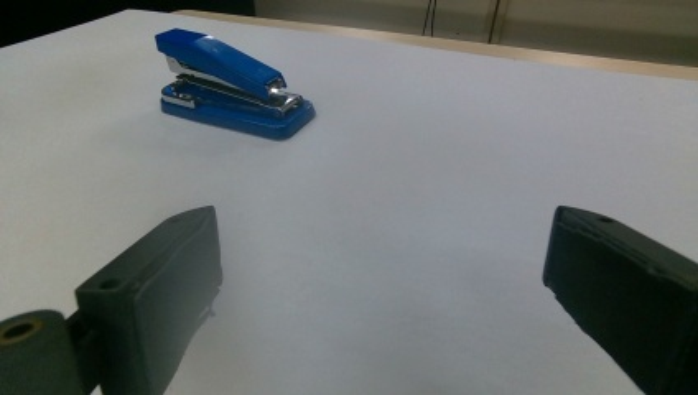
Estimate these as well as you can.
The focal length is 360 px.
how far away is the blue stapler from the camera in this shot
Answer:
11in.
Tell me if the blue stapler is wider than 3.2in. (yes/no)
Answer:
No.
